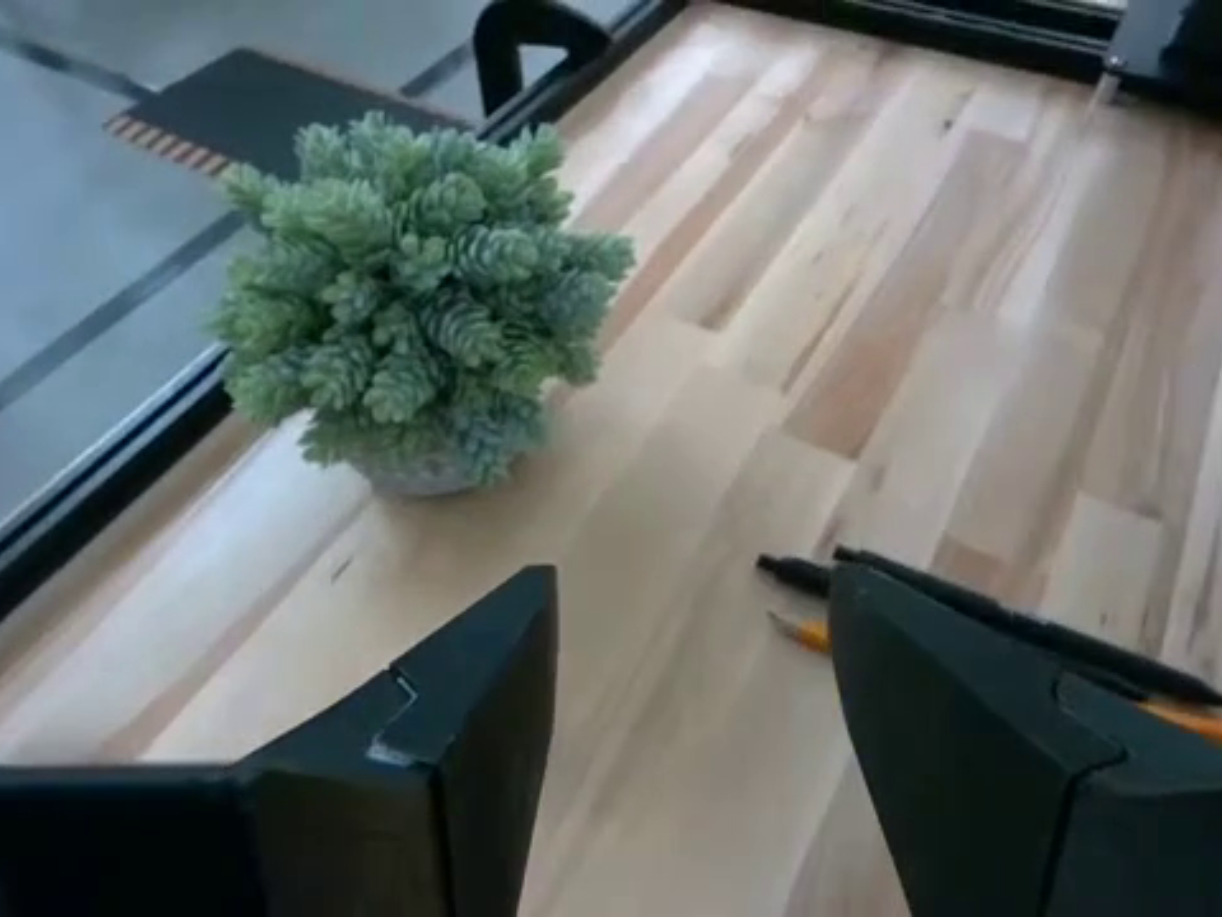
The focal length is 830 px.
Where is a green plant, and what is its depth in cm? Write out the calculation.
Position in the image: (416, 301)
Edges: (230, 283), (603, 311)
Size in the image = √((603 - 230)² + (311 - 283)²) = 374 px
Physical size ≈ 13.4 cm
Depth = focal length · physical size / size in the image = 830 · 13.4 / 374 = 29.7 cm
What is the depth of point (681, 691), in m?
0.304
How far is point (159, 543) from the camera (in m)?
0.352
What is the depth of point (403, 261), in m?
0.267
